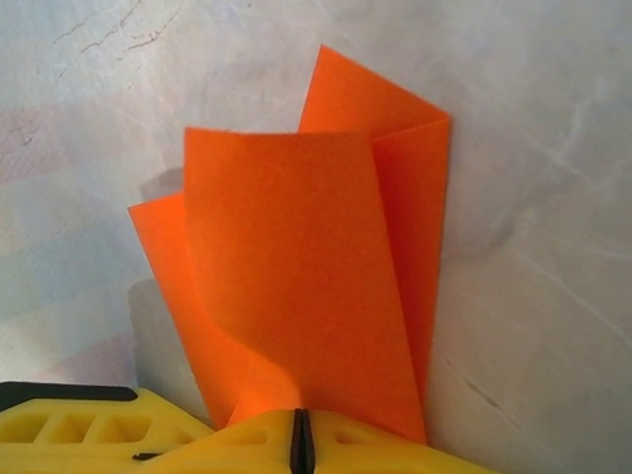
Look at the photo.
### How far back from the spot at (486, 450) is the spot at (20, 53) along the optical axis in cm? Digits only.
5.7

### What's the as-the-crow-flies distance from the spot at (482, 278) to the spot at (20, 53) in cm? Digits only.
12.7

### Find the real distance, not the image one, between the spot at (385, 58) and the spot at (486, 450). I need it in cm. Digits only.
5.4

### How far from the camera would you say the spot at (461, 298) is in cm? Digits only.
6.7

